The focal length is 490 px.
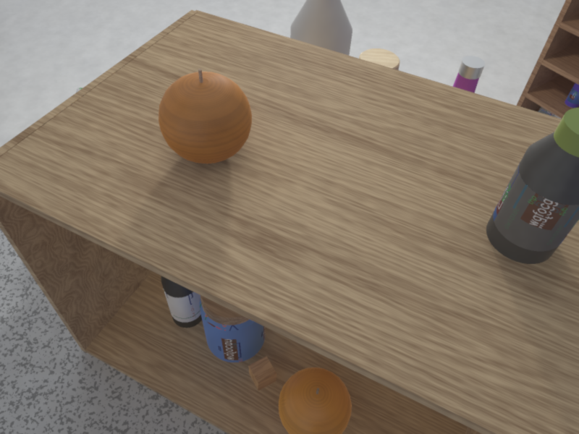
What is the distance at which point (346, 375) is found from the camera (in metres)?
0.591

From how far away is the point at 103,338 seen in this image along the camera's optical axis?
0.612m

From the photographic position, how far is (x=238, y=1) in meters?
2.701

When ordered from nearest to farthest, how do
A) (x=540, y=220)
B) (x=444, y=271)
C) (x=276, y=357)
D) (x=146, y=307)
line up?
(x=540, y=220)
(x=444, y=271)
(x=276, y=357)
(x=146, y=307)

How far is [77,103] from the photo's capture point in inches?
17.15

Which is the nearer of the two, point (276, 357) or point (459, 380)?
point (459, 380)

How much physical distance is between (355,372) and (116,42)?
2280 millimetres

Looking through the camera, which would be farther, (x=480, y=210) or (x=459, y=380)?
(x=480, y=210)

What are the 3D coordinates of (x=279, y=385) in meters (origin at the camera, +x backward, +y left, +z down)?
(-0.580, 0.012, 0.202)

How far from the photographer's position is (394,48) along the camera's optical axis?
2431 millimetres

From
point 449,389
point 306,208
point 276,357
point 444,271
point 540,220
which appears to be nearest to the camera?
point 449,389

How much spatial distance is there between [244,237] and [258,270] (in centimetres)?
3.0

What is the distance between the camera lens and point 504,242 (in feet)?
1.096

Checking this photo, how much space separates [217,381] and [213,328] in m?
0.087

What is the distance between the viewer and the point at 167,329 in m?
0.623

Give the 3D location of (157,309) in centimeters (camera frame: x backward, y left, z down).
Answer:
(-64.1, 17.5, 12.2)

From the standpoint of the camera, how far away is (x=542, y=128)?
43.4cm

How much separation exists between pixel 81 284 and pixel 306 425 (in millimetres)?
291

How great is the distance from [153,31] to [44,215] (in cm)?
236.7

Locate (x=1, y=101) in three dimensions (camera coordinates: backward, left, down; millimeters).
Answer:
(-2057, 1223, -489)

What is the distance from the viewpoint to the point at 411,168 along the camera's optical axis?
1.294 ft

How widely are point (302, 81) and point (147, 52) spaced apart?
0.163 m
